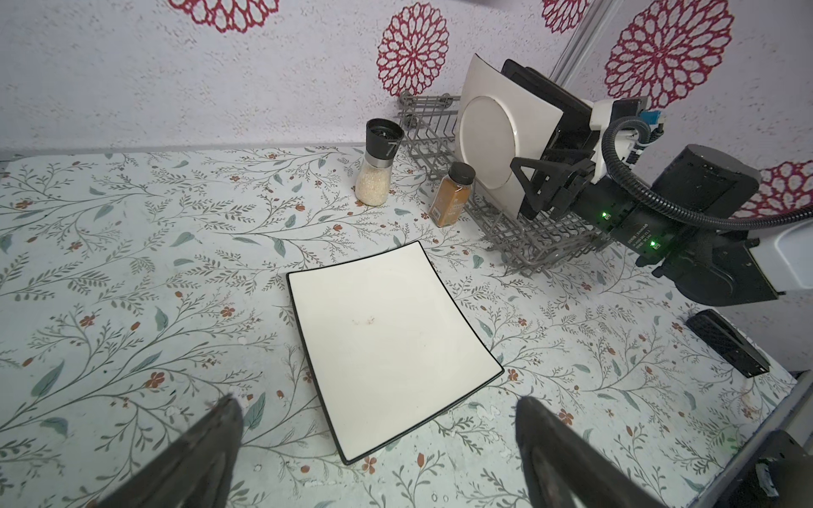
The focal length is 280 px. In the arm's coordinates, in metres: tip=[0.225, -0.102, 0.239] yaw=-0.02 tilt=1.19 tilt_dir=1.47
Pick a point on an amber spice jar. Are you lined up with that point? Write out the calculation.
Amber spice jar: pixel (453, 194)
Spot straight below the gripper: (331, 483)
Gap right in the picture ≈ 0.162 m
Gap up in the picture ≈ 0.358 m
Picture right, in the arm's axes = (cos(yaw), sin(yaw)) = (cos(-0.02), sin(-0.02)) = (1.000, -0.020)
Picture up, in the arm's axes = (-sin(yaw), cos(yaw)) = (0.020, 1.000)
Move = gap right × picture right + gap up × picture up = 0.162 × (1.000, -0.020) + 0.358 × (0.020, 1.000) = (0.169, 0.355) m
Goal = tip + move = (0.225, -0.102) + (0.169, 0.355) = (0.394, 0.253) m
Distance to move = √(0.169² + 0.355²) = 0.393 m
Lined up (within 0.02 m)? 0.393 ≥ 0.02, so no
